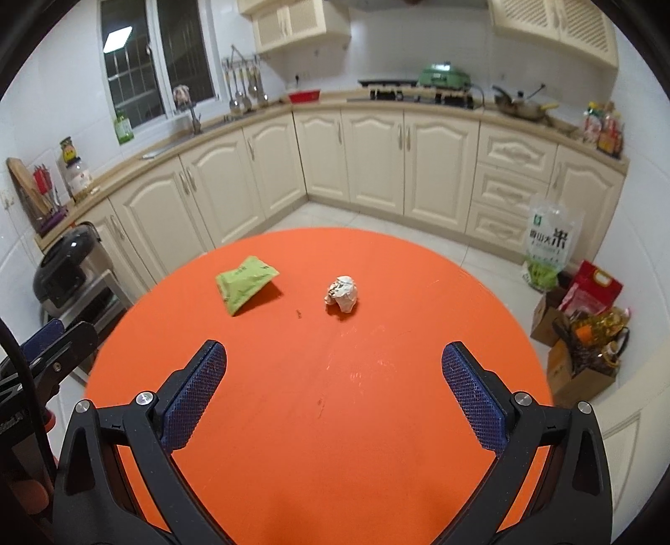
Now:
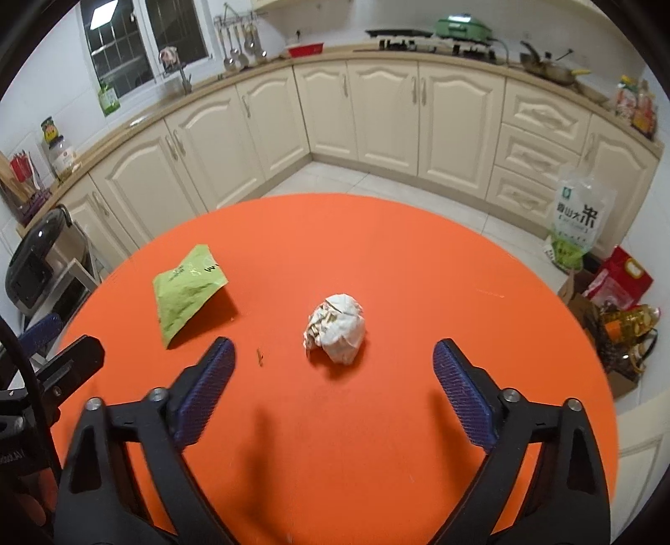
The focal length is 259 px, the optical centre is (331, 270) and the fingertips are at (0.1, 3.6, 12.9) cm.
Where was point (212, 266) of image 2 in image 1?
[265, 266]
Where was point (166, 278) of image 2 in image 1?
[230, 274]
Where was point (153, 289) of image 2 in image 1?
[217, 282]
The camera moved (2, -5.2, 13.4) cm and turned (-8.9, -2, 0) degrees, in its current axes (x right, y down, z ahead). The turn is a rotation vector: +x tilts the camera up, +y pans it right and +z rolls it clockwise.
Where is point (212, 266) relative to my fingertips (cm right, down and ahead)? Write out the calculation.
In image 1: (265, 266)
Lens distortion: too large to triangulate
Estimated depth: about 18.2 cm
Right of the camera: about -9.1 cm
Down from the camera: about -0.3 cm
Offset = (right, down, depth) - fingertips = (-9.1, -0.3, 18.2) - (0.1, 3.6, 12.9) = (-9.2, -3.9, 5.3) cm
Between the fingers? no
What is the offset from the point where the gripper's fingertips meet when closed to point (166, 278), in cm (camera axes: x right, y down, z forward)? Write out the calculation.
In image 1: (230, 274)
Lens distortion: too large to triangulate
Estimated depth: about 18.8 cm
Right of the camera: about -14.1 cm
Down from the camera: about 0.7 cm
Offset = (right, down, depth) - fingertips = (-14.1, 0.7, 18.8) - (0.1, 3.6, 12.9) = (-14.2, -2.9, 5.9) cm
Between the fingers? no
